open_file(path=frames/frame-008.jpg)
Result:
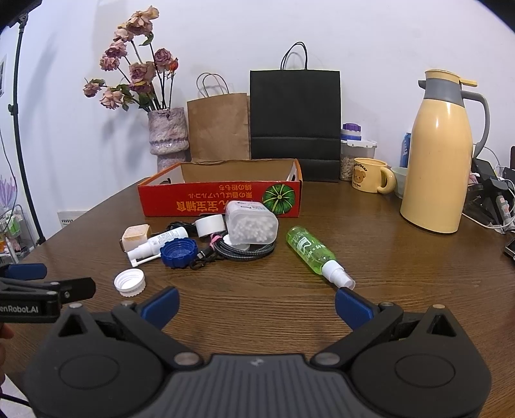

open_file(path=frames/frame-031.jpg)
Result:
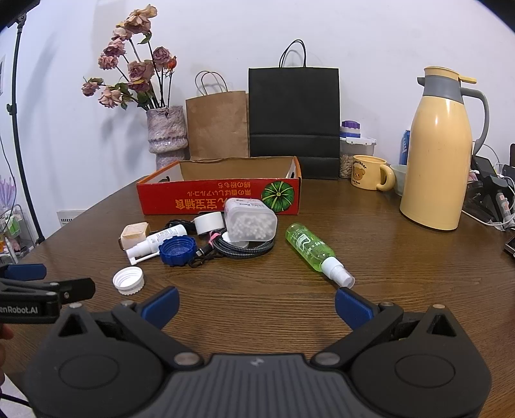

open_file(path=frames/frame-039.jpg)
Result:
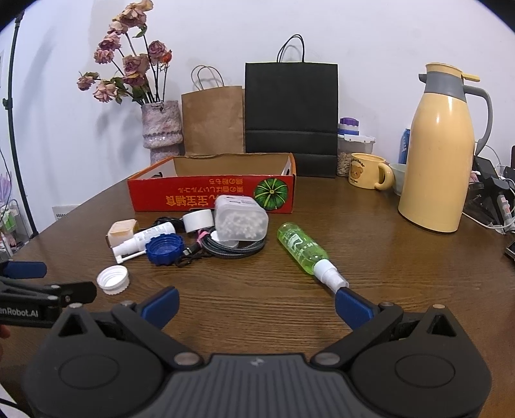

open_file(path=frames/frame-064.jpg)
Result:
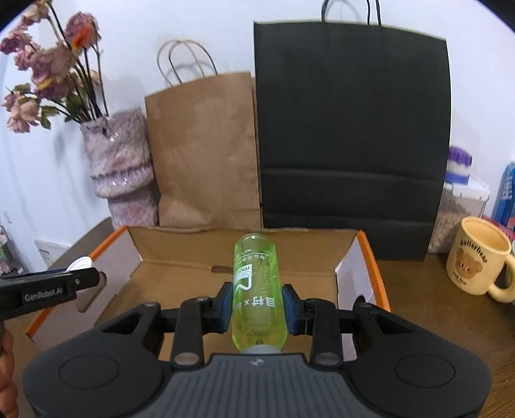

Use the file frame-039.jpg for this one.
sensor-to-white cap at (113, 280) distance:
23.9 centimeters
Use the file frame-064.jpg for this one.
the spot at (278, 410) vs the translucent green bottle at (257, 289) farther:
the translucent green bottle at (257, 289)
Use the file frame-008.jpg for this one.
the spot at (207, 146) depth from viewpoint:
71.5 centimeters
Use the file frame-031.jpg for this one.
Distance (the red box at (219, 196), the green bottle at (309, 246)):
21.4 centimeters
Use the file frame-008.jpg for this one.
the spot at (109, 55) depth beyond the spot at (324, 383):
38.1 centimeters
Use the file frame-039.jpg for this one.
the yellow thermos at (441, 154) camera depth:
29.7 centimeters
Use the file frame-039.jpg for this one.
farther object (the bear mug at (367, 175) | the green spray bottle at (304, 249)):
the bear mug
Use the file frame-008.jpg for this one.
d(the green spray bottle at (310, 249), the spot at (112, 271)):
28.3 centimeters
